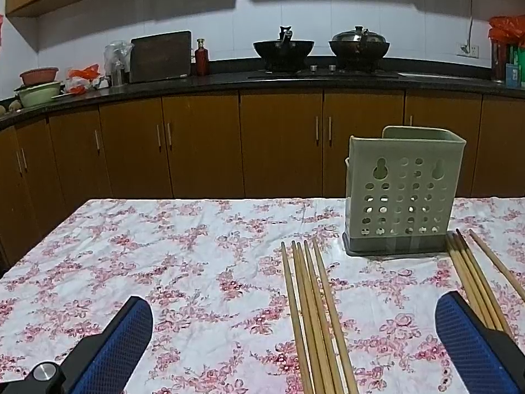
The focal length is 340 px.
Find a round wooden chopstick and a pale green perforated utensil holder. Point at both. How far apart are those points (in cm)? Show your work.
Round wooden chopstick: at (290, 293), depth ≈ 33.5 cm
Pale green perforated utensil holder: at (401, 175), depth ≈ 36.1 cm
Offset across the image ≈ 17.0 cm
Depth offset = 36.1 − 33.5 = 2.6 cm
Straight-line distance = √(offset across the image² + depth offset²) = √(17.0² + 2.6²) = 17.2 cm
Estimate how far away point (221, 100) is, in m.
1.48
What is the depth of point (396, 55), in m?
1.89
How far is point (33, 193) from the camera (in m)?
1.42
